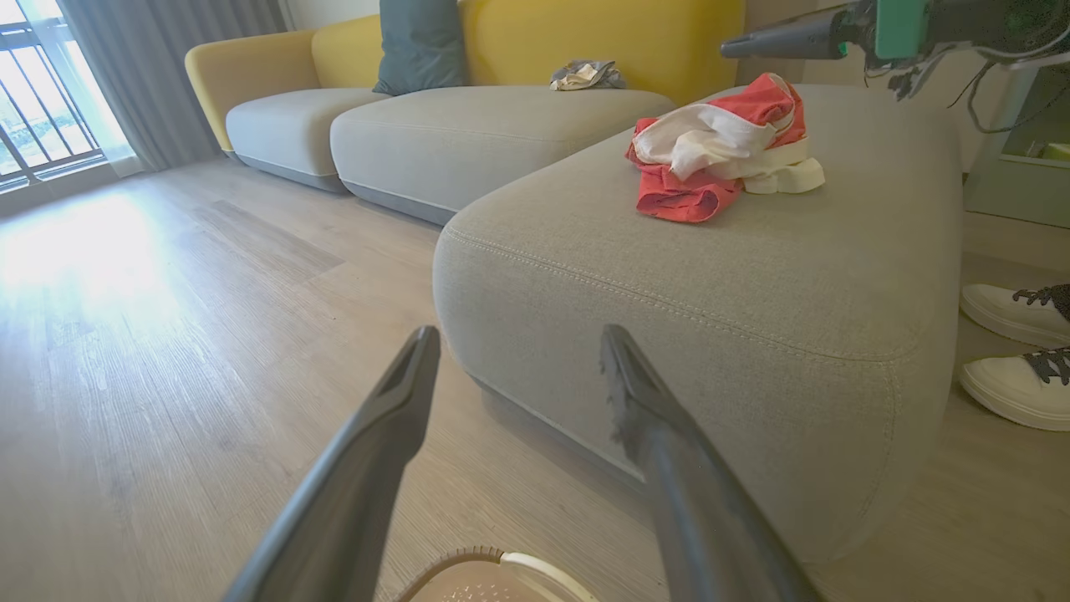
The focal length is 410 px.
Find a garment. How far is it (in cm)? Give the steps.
Pixel: (726, 145)
Edge pixels: (705, 102), (733, 200)
Apparent size = sqrt((733 - 705)^2 + (200 - 102)^2) = 102 px
Real size ≈ 10.4 cm
Distance from the camera = focal length * real size / apparent size = 410 * 10.4 / 102 = 41.8 cm
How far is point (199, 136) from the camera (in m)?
2.668
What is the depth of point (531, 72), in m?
1.431
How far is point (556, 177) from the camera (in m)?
0.574
